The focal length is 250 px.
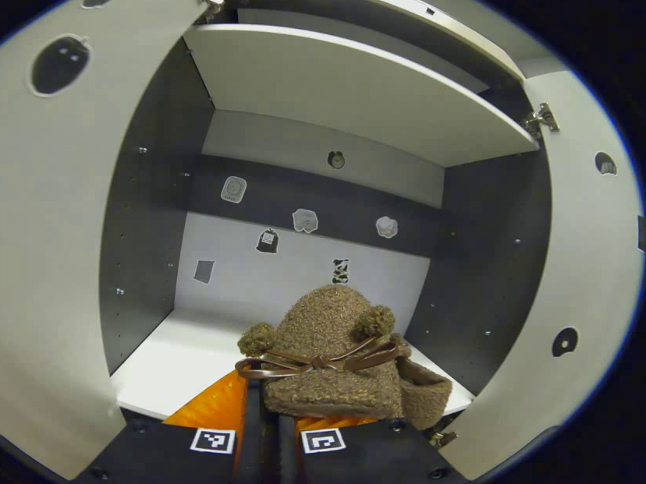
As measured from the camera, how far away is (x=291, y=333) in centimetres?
13.8

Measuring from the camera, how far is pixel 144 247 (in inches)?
9.97

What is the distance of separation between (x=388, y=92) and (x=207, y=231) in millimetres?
413

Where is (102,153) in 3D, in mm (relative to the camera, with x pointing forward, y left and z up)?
(111, 146, 74)

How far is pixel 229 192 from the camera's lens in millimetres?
429

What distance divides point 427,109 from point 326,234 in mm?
321

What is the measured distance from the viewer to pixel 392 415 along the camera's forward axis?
0.084 m

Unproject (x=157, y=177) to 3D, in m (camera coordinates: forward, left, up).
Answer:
(0.249, 0.198, 0.095)

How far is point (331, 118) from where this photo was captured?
0.428 metres

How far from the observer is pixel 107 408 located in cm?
11.9

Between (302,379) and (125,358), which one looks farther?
(125,358)

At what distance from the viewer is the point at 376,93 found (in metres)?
0.308

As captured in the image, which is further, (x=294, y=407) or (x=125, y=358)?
(x=125, y=358)

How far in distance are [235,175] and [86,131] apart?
35.0 centimetres

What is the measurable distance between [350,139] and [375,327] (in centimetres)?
45.5

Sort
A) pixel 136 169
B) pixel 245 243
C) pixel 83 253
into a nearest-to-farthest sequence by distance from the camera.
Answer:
pixel 83 253, pixel 136 169, pixel 245 243

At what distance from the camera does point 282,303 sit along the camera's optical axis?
478mm

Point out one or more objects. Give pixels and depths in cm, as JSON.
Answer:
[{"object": "brown fuzzy shoe", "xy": [332, 354], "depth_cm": 11.9}]
